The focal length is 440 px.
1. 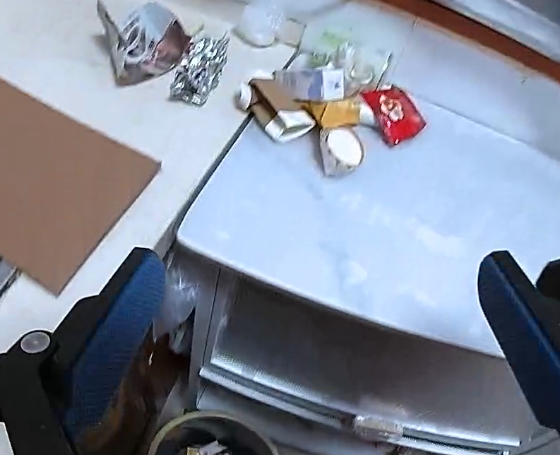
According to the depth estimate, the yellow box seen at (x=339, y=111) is 49.3 cm from the camera.
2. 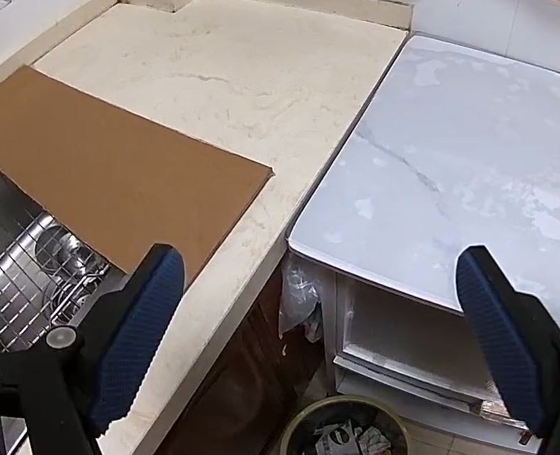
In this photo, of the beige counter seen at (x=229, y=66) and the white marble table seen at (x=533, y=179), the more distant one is the beige counter.
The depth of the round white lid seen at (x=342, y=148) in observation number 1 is 47.7 cm.
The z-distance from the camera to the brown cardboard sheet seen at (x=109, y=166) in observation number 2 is 48.0 cm.
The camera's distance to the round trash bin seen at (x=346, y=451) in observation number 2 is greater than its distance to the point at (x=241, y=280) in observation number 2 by 49.6 cm.
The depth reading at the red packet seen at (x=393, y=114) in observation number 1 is 54.0 cm.
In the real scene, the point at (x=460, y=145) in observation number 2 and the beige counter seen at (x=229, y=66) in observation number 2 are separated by 33.3 cm, point to point.
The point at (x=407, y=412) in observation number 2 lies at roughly 88.7 cm from the camera.
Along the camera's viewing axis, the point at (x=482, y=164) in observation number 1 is 57.0 cm out.
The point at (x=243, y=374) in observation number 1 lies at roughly 64.8 cm from the camera.
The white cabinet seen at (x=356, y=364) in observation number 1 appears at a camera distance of 53.3 cm.
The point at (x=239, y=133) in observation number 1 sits 50.2 cm from the camera.
